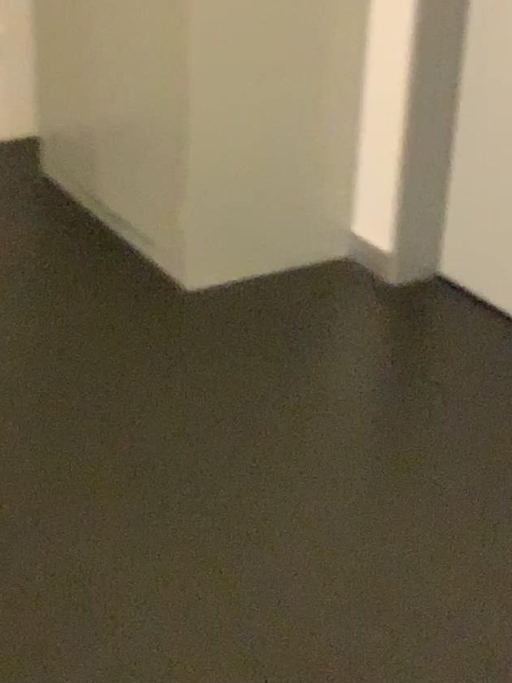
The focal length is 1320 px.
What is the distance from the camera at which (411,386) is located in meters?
3.00

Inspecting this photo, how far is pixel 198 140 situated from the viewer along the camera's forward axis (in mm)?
3218

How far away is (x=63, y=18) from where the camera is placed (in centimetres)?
391

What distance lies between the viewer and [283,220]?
3452mm

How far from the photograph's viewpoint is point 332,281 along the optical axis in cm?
349

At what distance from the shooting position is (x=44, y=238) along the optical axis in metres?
3.66

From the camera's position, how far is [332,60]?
3303mm

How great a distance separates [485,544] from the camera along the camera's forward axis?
248 centimetres

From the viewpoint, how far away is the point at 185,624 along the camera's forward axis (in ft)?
7.34
